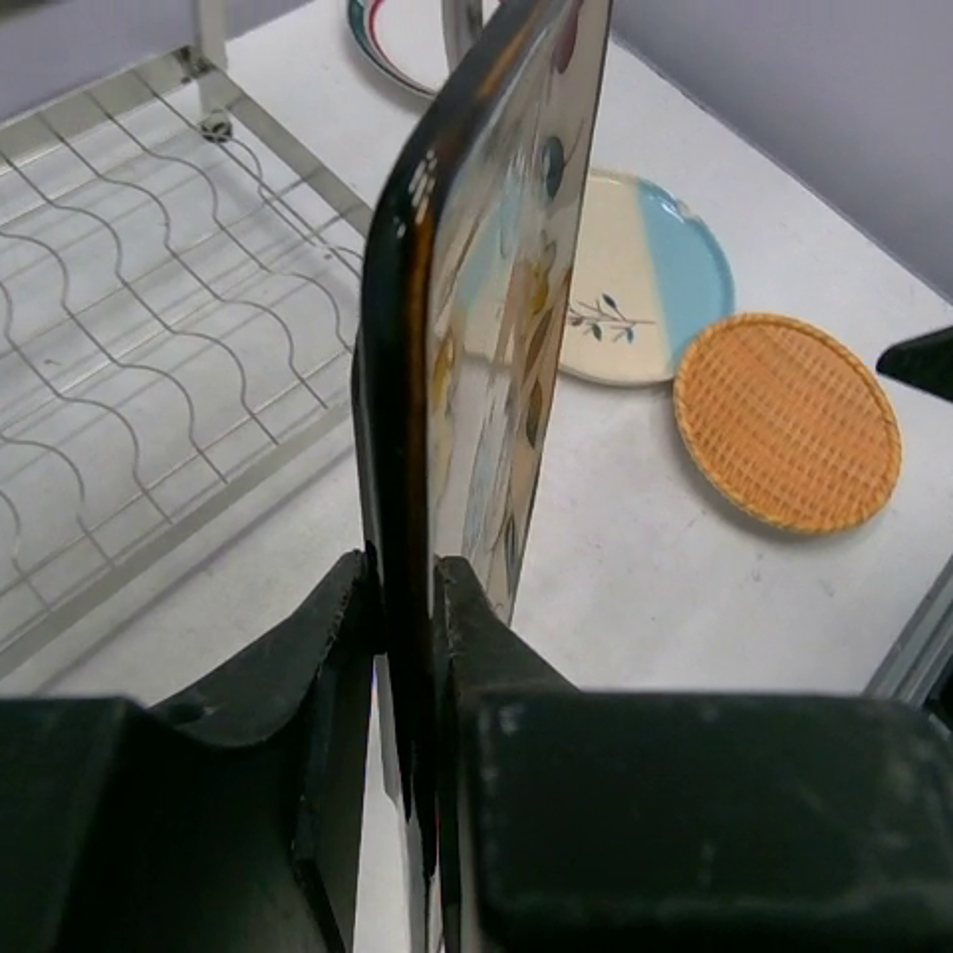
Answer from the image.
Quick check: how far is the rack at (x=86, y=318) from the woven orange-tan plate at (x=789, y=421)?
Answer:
Roughly 50.7 cm.
